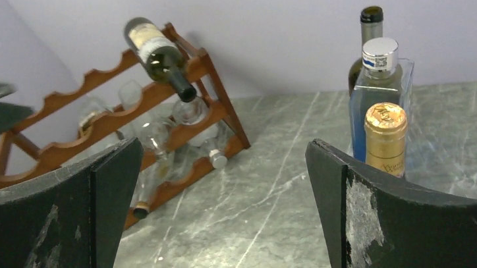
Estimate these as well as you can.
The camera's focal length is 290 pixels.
<question>If the photo were cut along a vertical line running between the gold-capped bottle at pixel (386, 124) and the wine bottle at pixel (163, 60), which piece would hold the gold-capped bottle at pixel (386, 124), the left or right one?</question>
<answer>Right.</answer>
<question>If depth is the z coordinate along the optical axis, pointing away from the lens, is the depth of the wine bottle at pixel (163, 60) lower than that of the gold-capped bottle at pixel (386, 124)?</question>
<answer>No.</answer>
<question>Seen from the camera, is the motion left or right when the hand shifts sideways from where the gold-capped bottle at pixel (386, 124) is to where the wine bottle at pixel (163, 60) is?</question>
<answer>Left.</answer>
